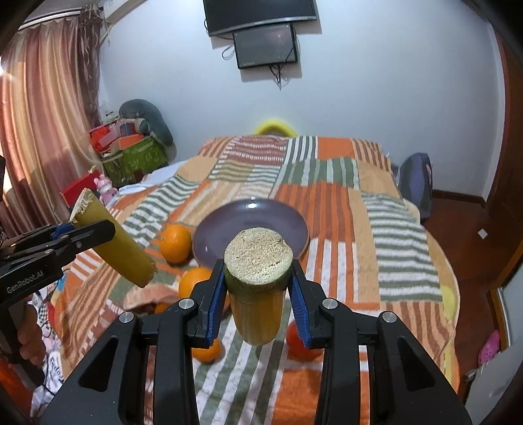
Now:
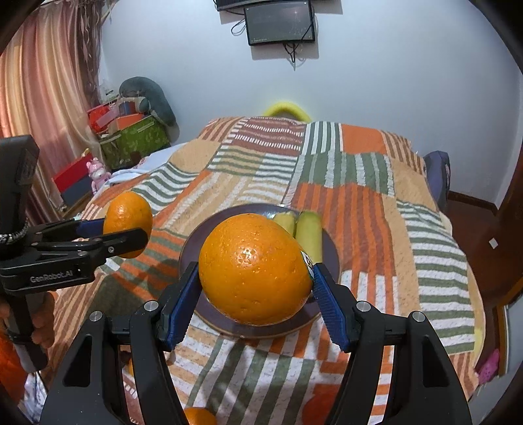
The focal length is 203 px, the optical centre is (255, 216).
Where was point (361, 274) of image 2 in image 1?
[326, 241]
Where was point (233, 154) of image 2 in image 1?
[229, 166]
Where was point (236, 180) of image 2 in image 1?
[231, 185]
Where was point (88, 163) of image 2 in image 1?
[96, 179]
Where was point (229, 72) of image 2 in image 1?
[221, 94]
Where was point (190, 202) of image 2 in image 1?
[197, 203]
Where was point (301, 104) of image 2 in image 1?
[287, 121]
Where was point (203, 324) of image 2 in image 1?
hidden
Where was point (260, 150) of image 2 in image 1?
[250, 162]
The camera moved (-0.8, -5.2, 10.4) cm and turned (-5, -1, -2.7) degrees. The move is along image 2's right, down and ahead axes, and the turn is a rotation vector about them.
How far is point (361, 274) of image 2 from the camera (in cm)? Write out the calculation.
Match in image 1: (326, 241)
Lens distortion: too large to triangulate
Depth ≈ 21.5 cm
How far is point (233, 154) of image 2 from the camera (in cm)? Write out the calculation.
Match in image 1: (229, 166)
Lens distortion: small
With the camera's turn undone = (229, 166) rotated by (5, 1, 2.7) degrees = (235, 146)
Parallax in y = 146 - 154 = -8 px, too small to triangulate
Depth ≈ 47.0 cm
